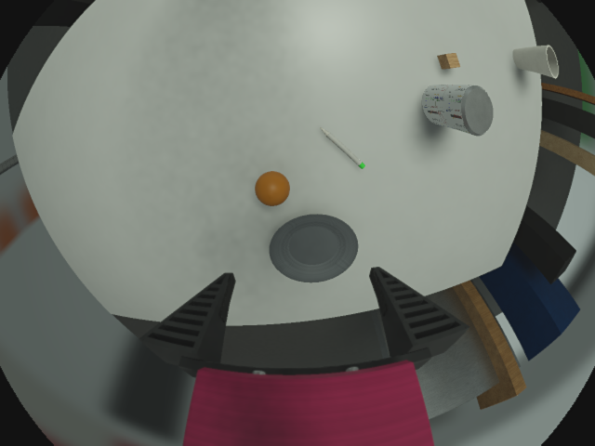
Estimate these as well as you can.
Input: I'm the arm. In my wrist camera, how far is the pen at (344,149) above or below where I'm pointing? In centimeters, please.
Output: up: 3.1 cm
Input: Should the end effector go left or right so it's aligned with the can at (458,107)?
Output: right
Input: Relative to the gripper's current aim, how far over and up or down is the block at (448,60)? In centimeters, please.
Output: right: 24.7 cm; up: 21.7 cm
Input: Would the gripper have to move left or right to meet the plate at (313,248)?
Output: right
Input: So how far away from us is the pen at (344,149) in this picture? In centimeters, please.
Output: roughly 30.8 cm
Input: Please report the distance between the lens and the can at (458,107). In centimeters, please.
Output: roughly 17.9 cm
